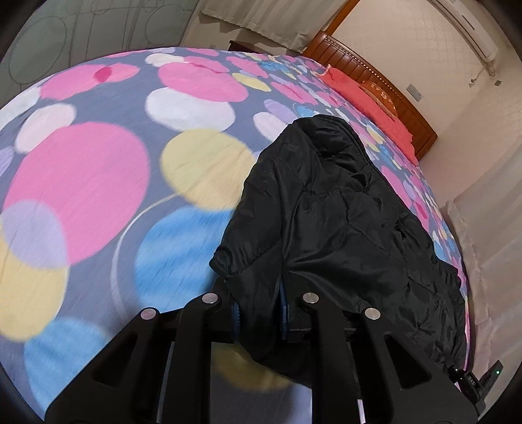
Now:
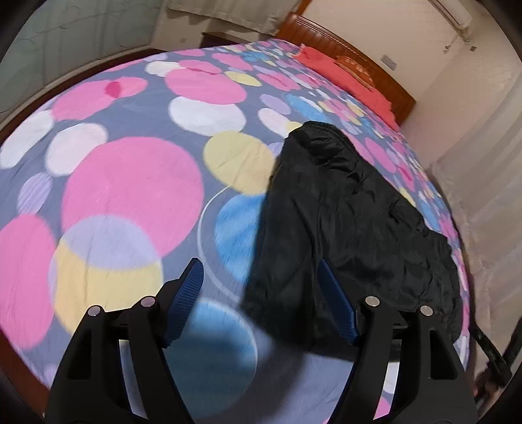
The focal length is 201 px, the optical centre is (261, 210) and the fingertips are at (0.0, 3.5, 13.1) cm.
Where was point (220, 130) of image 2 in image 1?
[196, 127]
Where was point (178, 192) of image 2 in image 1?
[114, 191]
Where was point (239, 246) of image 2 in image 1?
[167, 276]
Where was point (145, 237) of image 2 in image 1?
[61, 236]
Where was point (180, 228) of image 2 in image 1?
[100, 235]
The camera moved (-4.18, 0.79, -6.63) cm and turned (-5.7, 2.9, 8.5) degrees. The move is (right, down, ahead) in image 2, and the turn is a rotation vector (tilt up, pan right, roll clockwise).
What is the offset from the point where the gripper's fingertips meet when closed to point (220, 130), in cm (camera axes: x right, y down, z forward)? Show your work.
In image 1: (196, 127)
Lens distortion: too large to triangulate
Depth by eye ≈ 25.9 cm
Right of the camera ≈ -5.7 cm
Down from the camera ≈ -11.0 cm
From the fingertips = (right, down, depth) − fingertips = (-5.7, -11.0, 25.9) − (0.0, 3.5, 13.1) = (-5.7, -14.5, 12.8) cm
Is that point where the fingertips would close? no
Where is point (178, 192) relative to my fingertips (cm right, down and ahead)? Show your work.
In image 1: (114, 191)
Lens distortion: too large to triangulate
Depth by eye ≈ 18.5 cm
Right of the camera ≈ -8.2 cm
Down from the camera ≈ -1.7 cm
From the fingertips = (right, down, depth) − fingertips = (-8.2, -1.7, 18.5) − (0.0, 3.5, 13.1) = (-8.2, -5.2, 5.4) cm
Is that point where the fingertips would close? no
